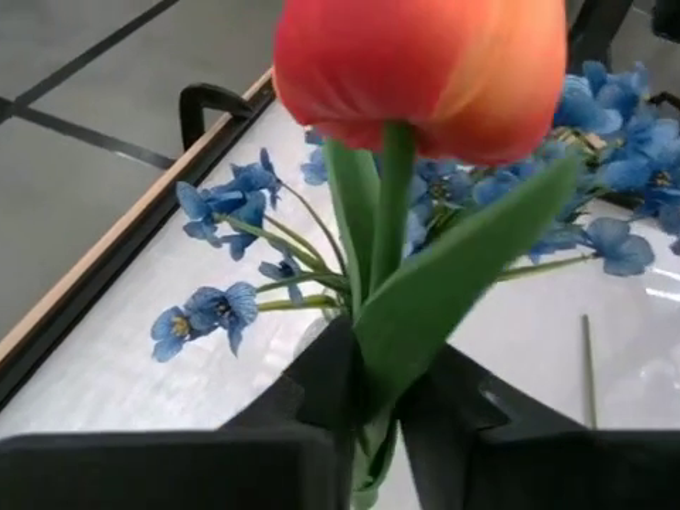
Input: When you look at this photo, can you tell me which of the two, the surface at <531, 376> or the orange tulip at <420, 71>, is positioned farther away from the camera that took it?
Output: the surface at <531, 376>
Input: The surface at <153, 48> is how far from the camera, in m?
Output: approximately 2.205 m
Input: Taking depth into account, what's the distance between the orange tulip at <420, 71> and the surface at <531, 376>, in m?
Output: approximately 0.448 m
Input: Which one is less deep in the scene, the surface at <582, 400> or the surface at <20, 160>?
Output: the surface at <582, 400>
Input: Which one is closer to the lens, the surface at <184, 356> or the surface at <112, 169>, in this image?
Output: the surface at <184, 356>
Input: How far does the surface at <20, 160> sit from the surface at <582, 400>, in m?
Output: approximately 1.894 m
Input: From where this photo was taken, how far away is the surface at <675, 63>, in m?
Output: approximately 2.902 m
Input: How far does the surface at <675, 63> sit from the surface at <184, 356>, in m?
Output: approximately 3.596 m
